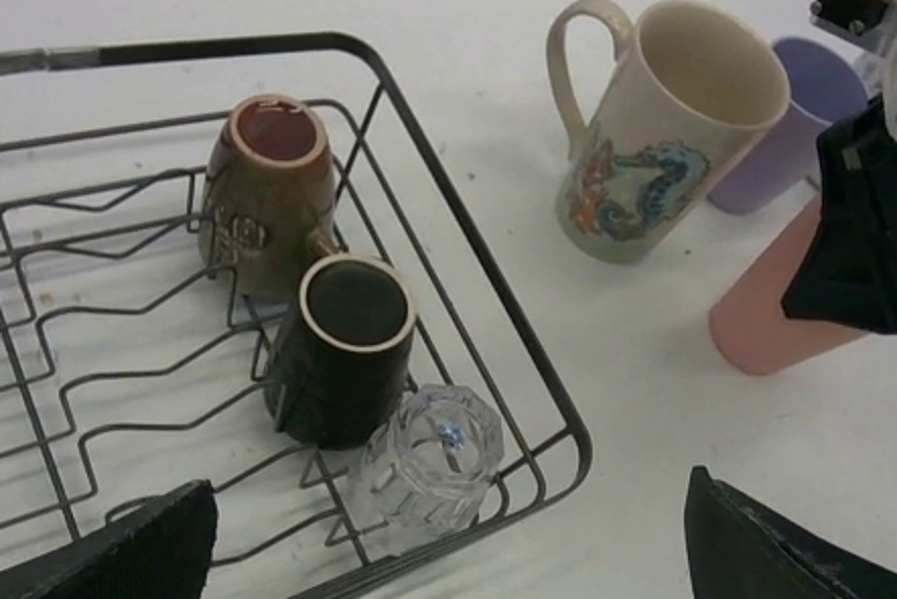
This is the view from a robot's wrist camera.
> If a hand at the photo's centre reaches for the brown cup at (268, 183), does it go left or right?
Left
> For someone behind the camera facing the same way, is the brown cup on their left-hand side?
Yes
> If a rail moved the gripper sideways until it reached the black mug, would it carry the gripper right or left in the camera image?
Left
